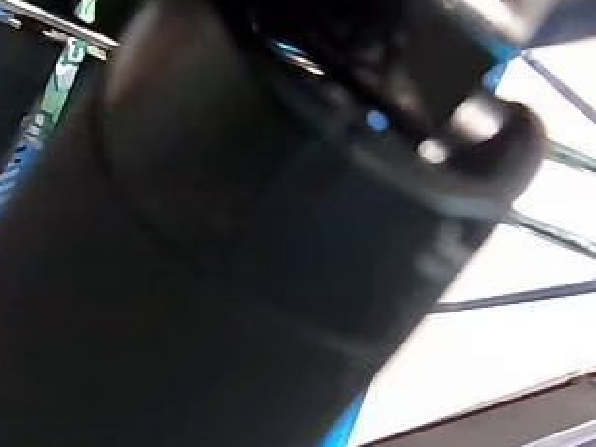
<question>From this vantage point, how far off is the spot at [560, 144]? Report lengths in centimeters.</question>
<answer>around 60.0 cm</answer>
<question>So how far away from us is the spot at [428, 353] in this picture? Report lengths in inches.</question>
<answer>around 23.7 in</answer>
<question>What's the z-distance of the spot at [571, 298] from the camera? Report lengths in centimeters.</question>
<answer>around 64.6 cm</answer>
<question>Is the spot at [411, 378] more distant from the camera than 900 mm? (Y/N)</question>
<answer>N</answer>
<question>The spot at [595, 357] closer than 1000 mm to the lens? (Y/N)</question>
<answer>Y</answer>
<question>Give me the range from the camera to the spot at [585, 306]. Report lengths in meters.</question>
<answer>around 0.654 m</answer>
